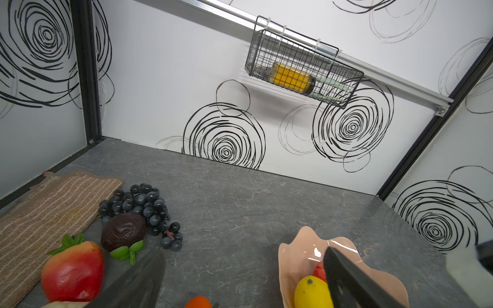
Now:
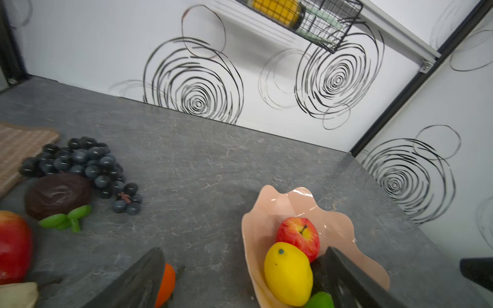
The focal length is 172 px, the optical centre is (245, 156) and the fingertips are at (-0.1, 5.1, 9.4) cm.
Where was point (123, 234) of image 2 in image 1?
[167, 269]
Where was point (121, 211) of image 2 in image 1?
[167, 247]
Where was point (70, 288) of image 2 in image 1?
out of view
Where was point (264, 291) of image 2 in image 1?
out of view
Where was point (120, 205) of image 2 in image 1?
[166, 241]
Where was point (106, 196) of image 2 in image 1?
[156, 234]
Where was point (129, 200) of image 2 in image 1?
[173, 237]
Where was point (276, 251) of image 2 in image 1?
[305, 281]
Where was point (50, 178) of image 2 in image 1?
[121, 216]
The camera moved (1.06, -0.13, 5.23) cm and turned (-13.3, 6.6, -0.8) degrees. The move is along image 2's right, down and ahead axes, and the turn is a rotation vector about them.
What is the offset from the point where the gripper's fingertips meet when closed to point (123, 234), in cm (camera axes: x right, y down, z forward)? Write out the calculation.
In image 1: (167, 269)
Lens distortion: small
Corrected for the turn = (167, 269) rotated by (13.3, -6.6, 0.8) degrees = (151, 222)
Disparity in x = 151 - 123 = 28 px
Pixels from centre = 151 - 245 = -94 px
Depth = (focal length * move right - pixels from centre * move ahead) / disparity = (172 * 1.06 - (-94) * 5.23) / 28 = (182.32 - (-491.62)) / 28 = 673.94 / 28 = 24.1 cm
Right of the camera ~ -17.1 cm
Down from the camera ~ 10.3 cm
From the fingertips = (right, down, depth) - fingertips = (-17.1, 10.3, 24.1) - (-0.1, 5.1, 9.4) = (-17.0, 5.2, 14.7) cm
Would closing now pinch that exact spot? no
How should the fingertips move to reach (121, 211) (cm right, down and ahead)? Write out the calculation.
In image 1: (167, 247)
Lens distortion: small
Corrected for the turn = (167, 247) rotated by (13.3, -6.6, 0.8) degrees = (149, 203)
Disparity in x = 149 - 121 = 28 px
Pixels from centre = 149 - 245 = -96 px
Depth = (focal length * move right - pixels from centre * move ahead) / disparity = (172 * 1.06 - (-96) * 5.23) / 28 = (182.32 - (-502.08)) / 28 = 684.4 / 28 = 24.4 cm
Right of the camera ~ -17.6 cm
Down from the camera ~ 7.3 cm
From the fingertips = (right, down, depth) - fingertips = (-17.6, 7.3, 24.4) - (-0.1, 5.1, 9.4) = (-17.5, 2.2, 15.0) cm
Would closing now pinch that exact spot? no
